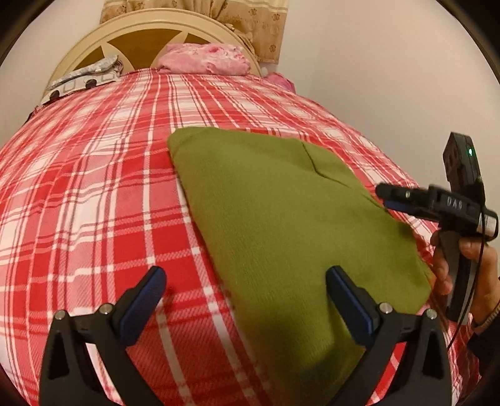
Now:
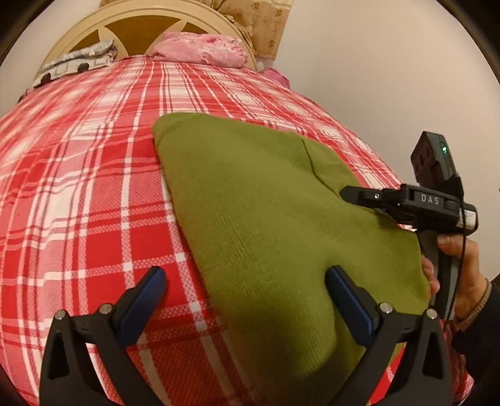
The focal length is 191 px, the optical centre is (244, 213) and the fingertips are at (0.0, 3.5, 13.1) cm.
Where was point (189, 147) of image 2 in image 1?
[201, 159]
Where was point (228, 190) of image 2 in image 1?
[237, 195]
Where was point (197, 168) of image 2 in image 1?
[209, 177]
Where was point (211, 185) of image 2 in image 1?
[220, 190]
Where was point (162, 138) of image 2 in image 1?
[176, 151]
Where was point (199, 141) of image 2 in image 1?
[209, 154]
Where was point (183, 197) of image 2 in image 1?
[198, 202]
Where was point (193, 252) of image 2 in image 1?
[208, 246]
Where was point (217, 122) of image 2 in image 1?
[224, 134]
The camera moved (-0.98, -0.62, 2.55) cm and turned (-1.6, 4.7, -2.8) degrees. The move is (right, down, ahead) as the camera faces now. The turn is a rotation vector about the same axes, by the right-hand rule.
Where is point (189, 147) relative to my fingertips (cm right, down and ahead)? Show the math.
Match in image 1: (201, 159)
Lens distortion: small
Corrected for the turn = (201, 159) rotated by (1.6, -4.7, 2.8) degrees = (187, 149)
Parallax in x = 187 - 189 = -2 px, too small to triangulate
Estimated depth ~ 14.0 cm
Right of the camera ~ -4.3 cm
Down from the camera ~ -5.2 cm
Offset = (right, down, depth) - fingertips = (-4.3, -5.2, 14.0) - (0.0, 3.5, 13.1) = (-4.3, -8.7, 0.9) cm
Is that point where the fingertips would close? no
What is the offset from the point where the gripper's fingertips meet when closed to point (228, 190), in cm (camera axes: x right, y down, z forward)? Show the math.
Match in image 1: (237, 195)
Lens distortion: small
Corrected for the turn = (237, 195) rotated by (1.6, -4.7, 2.8) degrees = (222, 189)
Parallax in x = 222 - 228 = -6 px, too small to triangulate
Estimated depth ~ 11.4 cm
Right of the camera = (x - centre x) * depth / focal length = (228 - 244) * 11.4 / 191 = -1.0 cm
Down from the camera = (y - centre y) * depth / focal length = (190 - 213) * 11.4 / 191 = -1.4 cm
Offset = (right, down, depth) - fingertips = (-1.0, -1.4, 11.4) - (0.0, 3.5, 13.1) = (-1.0, -4.9, -1.7) cm
Is that point where the fingertips would close? no
